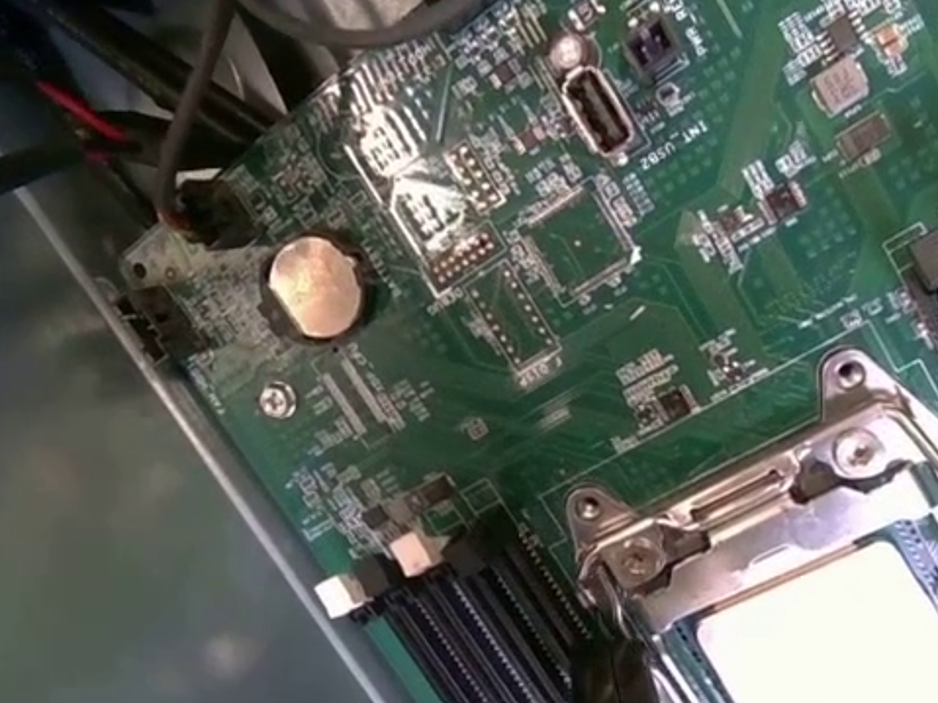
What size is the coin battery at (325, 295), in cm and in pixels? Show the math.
Physical size ≈ 2.0 cm
Opposite edges: (290, 241), (348, 330)
Size in the image = √((348 - 290)² + (330 - 241)²) = 106 px
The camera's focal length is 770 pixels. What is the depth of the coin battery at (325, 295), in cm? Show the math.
Distance from the camera = focal length × physical size / size in the image = 770 × 2.0 / 106 = 14.5 cm
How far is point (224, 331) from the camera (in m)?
0.165
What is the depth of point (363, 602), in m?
0.157
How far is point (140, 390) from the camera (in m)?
0.160
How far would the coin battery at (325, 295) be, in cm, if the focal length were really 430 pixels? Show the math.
Distance from the camera = focal length × physical size / size in the image = 430 × 2.0 / 106 = 8.1 cm
